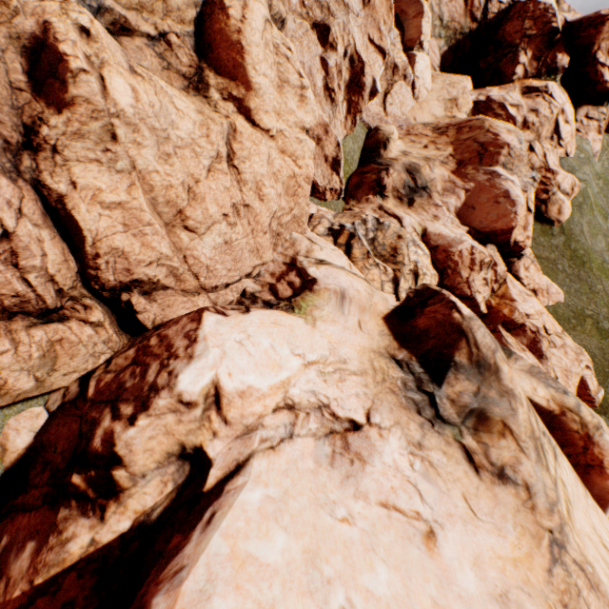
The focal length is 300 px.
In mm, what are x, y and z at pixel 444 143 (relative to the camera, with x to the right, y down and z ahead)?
(6046, -6948, 13117)

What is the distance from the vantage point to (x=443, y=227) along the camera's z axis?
36.4 ft

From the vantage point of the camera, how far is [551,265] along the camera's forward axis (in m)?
14.3

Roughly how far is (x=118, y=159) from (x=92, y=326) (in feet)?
10.6

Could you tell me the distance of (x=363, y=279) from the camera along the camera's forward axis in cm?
897

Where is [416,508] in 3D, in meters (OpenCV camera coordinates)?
(1.77, 3.23, 4.81)

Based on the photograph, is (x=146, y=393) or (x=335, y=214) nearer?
(x=146, y=393)

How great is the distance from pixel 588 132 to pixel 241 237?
2374cm

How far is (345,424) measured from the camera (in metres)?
5.76

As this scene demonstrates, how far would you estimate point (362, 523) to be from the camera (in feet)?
14.8

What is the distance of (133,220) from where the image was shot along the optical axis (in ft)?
19.6

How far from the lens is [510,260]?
1277cm

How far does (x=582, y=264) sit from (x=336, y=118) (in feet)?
44.6

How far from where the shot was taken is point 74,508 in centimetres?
412

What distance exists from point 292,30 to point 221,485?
40.5ft

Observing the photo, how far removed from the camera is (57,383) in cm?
552

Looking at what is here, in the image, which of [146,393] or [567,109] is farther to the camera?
[567,109]

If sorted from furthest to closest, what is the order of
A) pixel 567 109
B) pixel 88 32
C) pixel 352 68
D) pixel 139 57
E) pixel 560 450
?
pixel 567 109 → pixel 352 68 → pixel 560 450 → pixel 139 57 → pixel 88 32

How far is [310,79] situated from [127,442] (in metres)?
11.4

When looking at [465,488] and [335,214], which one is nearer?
[465,488]

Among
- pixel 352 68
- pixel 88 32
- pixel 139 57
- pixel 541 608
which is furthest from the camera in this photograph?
pixel 352 68

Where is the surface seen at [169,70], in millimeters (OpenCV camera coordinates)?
(-2964, -5143, 6703)

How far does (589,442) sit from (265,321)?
8917 mm
